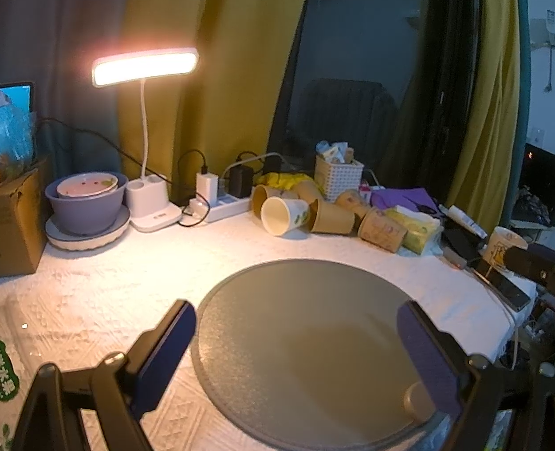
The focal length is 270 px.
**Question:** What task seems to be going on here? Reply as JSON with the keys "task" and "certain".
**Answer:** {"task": "unclear; gripper fingers are open over a table with a round grey surface, and nothing is clearly being held", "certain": false}

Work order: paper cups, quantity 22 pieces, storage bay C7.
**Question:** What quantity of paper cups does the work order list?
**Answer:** The work order lists 22 pieces.

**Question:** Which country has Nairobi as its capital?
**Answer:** Kenya

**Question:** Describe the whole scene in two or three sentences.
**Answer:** A table with a white covering has a large round grey surface in its middle, with dark gripper fingers reaching in from the bottom corners. Behind it are a lit lamp, a flowerpot-like bowl, a power strip with plugs, several paper cups lying on their sides, a white basket and other clutter. Yellow and dark curtains hang around a window at the back.

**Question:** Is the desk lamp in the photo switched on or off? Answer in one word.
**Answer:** On

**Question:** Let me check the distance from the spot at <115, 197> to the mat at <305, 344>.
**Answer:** 37.5 cm

